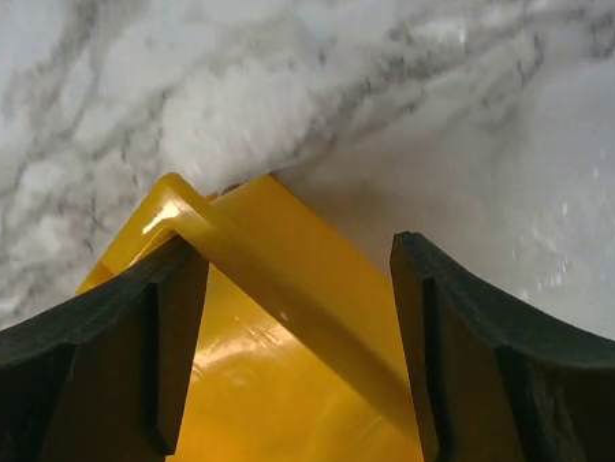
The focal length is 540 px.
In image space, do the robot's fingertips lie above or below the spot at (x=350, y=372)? above
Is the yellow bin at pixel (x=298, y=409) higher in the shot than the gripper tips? no
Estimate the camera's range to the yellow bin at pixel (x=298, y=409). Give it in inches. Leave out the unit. 8.7
